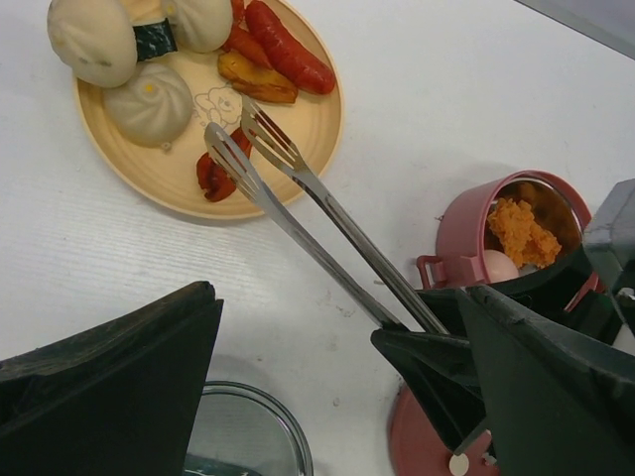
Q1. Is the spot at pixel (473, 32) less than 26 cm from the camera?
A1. Nope.

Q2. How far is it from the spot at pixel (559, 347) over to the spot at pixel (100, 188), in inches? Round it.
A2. 13 in.

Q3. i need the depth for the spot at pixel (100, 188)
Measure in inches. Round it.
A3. 13 in.

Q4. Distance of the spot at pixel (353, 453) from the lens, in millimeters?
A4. 363 mm.

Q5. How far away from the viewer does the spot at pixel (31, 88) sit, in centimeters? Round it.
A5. 33 cm.

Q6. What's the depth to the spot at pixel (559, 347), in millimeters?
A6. 83 mm.

